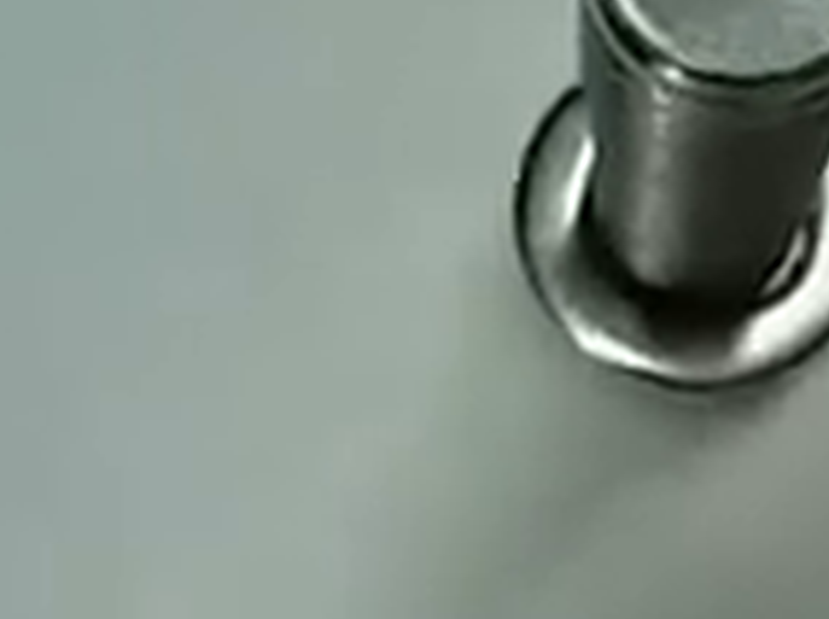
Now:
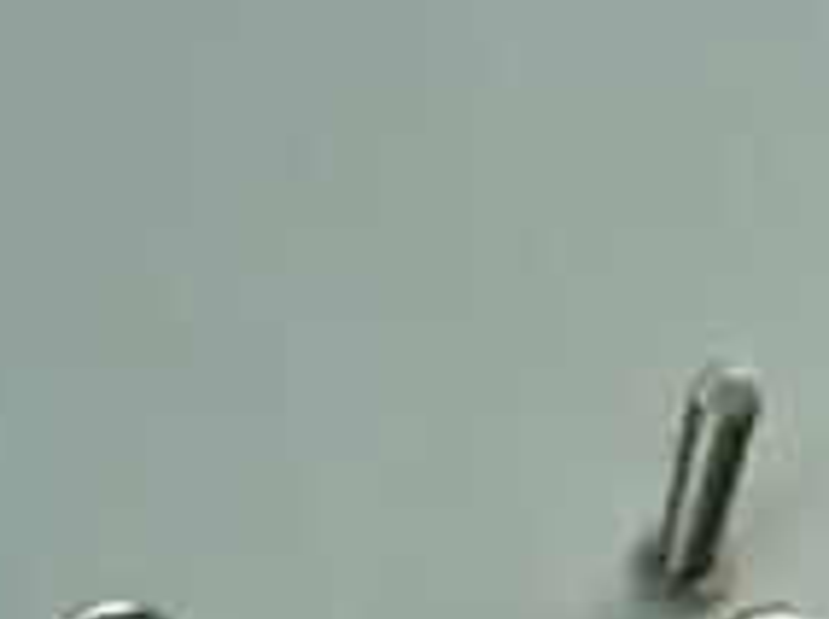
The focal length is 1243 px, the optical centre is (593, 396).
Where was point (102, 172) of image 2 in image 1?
out of view
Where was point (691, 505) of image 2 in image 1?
out of view
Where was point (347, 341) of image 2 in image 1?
out of view
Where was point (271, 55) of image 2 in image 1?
out of view
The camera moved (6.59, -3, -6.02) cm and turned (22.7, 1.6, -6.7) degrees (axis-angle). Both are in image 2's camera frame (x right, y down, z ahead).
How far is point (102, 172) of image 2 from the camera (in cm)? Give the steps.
Same point in image 1: out of view, so can't triangulate
Estimated depth ≈ 25.8 cm
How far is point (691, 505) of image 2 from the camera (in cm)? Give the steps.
Same point in image 1: out of view, so can't triangulate
Estimated depth ≈ 18.4 cm
